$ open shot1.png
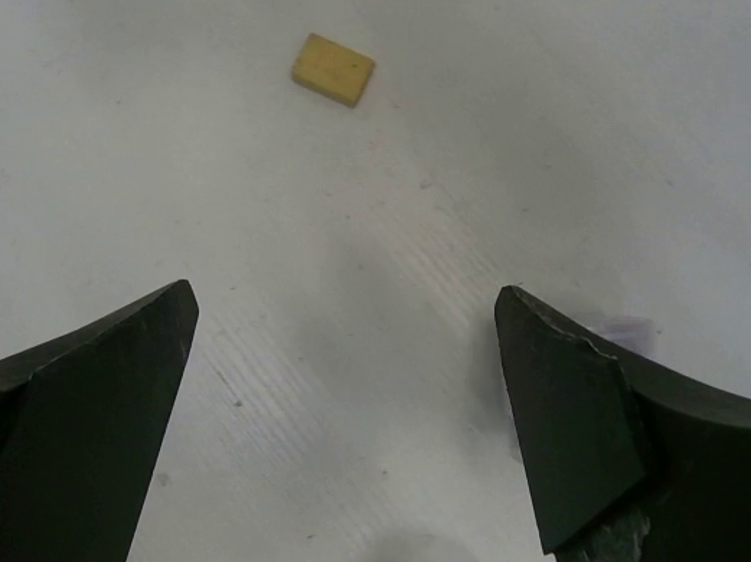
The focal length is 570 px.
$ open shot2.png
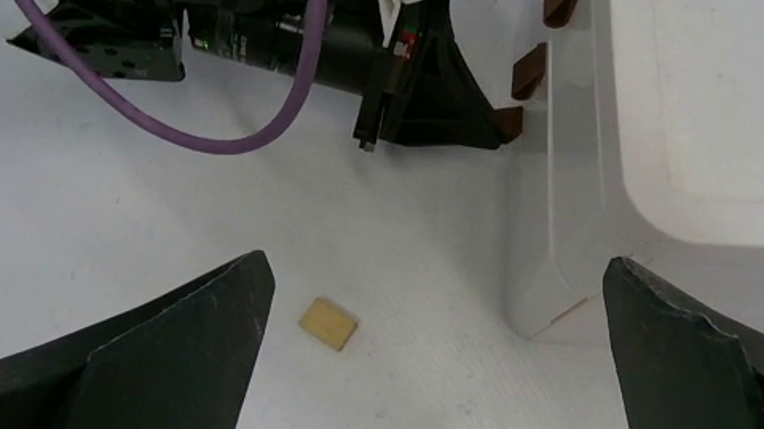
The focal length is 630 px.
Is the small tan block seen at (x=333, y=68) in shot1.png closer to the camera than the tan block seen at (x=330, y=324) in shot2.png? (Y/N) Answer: Y
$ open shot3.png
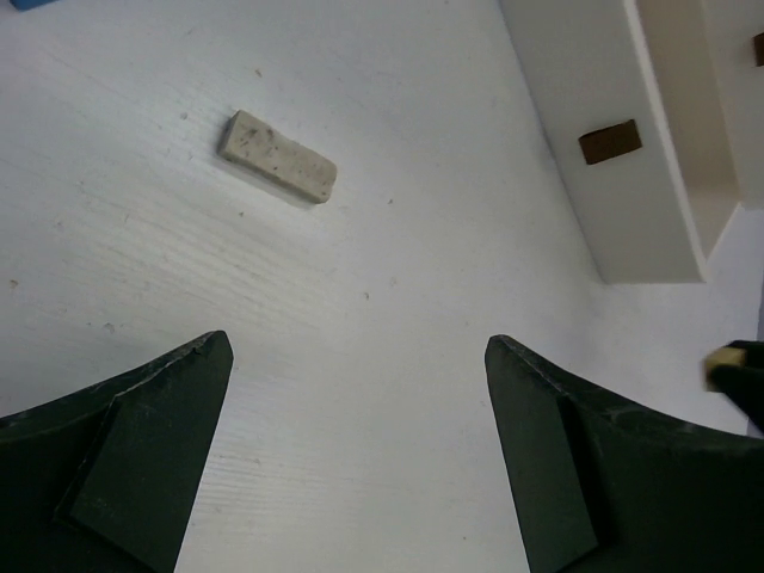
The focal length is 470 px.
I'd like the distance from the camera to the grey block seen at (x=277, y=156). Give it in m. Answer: 0.212
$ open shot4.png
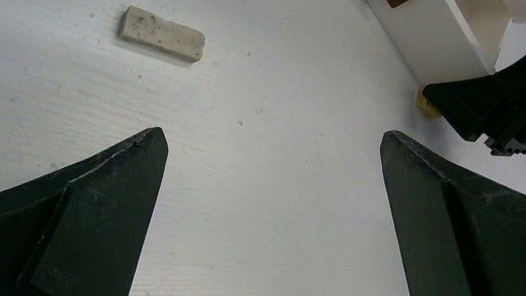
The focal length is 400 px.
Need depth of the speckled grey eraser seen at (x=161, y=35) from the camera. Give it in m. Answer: 0.257
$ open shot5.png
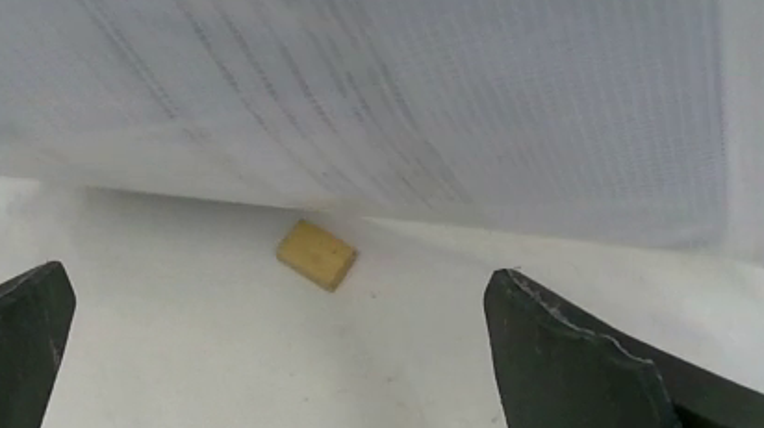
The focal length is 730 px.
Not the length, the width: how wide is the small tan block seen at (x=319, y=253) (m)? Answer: 0.035
